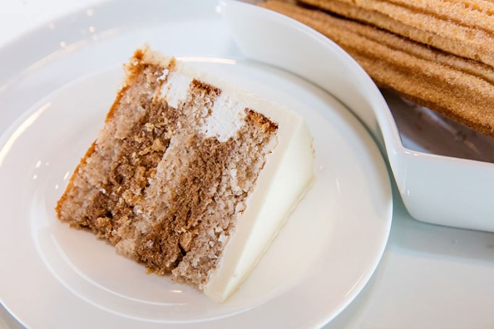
<question>How much is the distance from the layer cake slice located at x=191, y=174 to the surface at x=127, y=283?</question>
<answer>around 5.9 centimetres</answer>
<question>Give the depth of the layer cake slice located at x=191, y=174 relative to the camera.</question>
<answer>around 33.8 centimetres</answer>
<question>Camera-to-surface at x=127, y=283 range?</question>
<answer>around 32.1 centimetres</answer>
